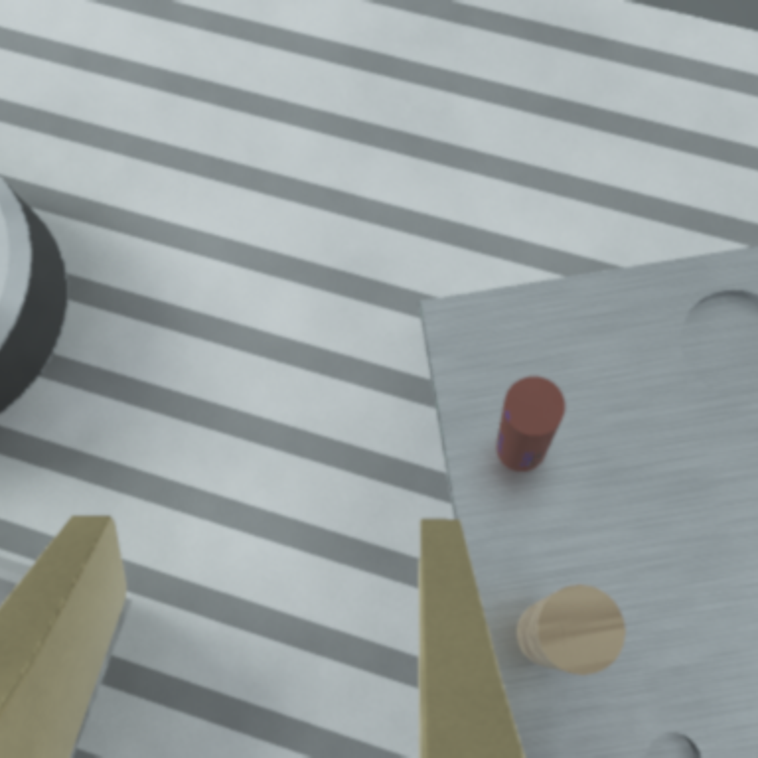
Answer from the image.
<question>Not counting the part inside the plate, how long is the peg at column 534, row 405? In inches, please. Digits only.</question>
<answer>1.8</answer>
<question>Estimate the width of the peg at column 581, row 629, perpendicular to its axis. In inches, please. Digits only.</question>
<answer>0.7</answer>
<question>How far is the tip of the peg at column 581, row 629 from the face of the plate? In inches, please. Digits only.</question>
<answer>2.6</answer>
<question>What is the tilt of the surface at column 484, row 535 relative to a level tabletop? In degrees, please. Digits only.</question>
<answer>0</answer>
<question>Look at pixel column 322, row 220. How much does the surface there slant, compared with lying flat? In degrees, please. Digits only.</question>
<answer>0</answer>
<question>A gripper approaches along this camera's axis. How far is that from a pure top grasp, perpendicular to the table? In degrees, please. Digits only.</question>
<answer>16</answer>
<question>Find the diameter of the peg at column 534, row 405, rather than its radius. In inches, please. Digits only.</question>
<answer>0.5</answer>
